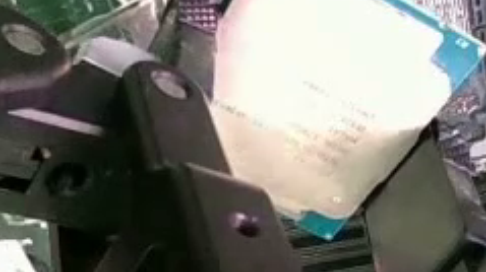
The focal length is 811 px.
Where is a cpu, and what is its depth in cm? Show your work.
Location: (342, 74)
Edge pixels: (215, 31), (411, 146)
Span in pixels = √((411 − 215)² + (146 − 31)²) = 227 px
Physical span ≈ 4.3 cm
Depth = focal length × physical span / span in pixels = 811 × 4.3 / 227 = 15.4 cm
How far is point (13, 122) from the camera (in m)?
0.098
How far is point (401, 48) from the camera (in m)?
0.140
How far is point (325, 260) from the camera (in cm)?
22.8
